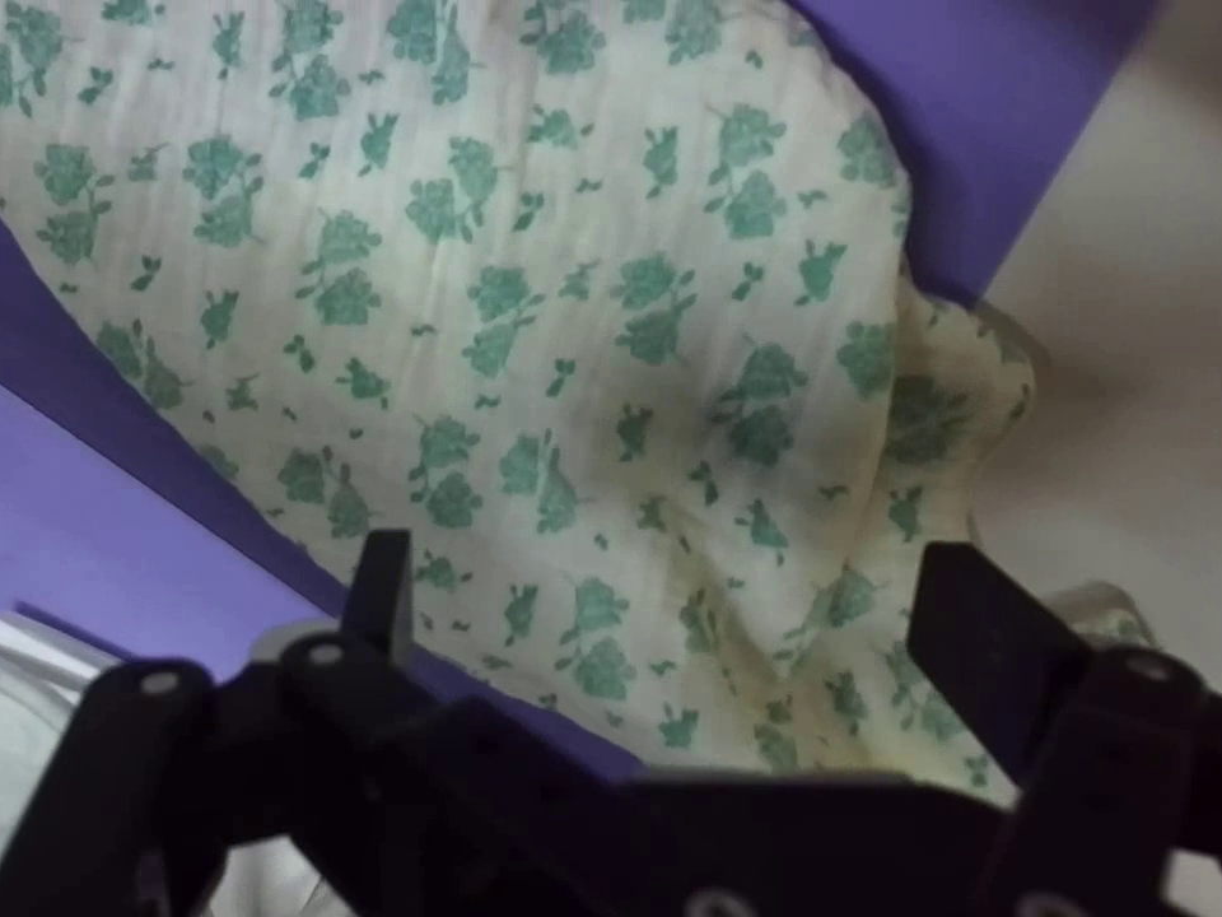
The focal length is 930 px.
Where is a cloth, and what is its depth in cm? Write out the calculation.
Position in the image: (467, 246)
Edge pixels: (93, 336), (1026, 407)
Size in pixels = sqrt((1026 - 93)^2 + (407 - 336)^2) = 936 px
True size: about 22.3 cm
Distance = focal length * true size / size in pixels = 930 * 22.3 / 936 = 22.2 cm
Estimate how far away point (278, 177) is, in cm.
22.3
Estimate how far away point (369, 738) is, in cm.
9.6
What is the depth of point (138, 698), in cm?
10.3
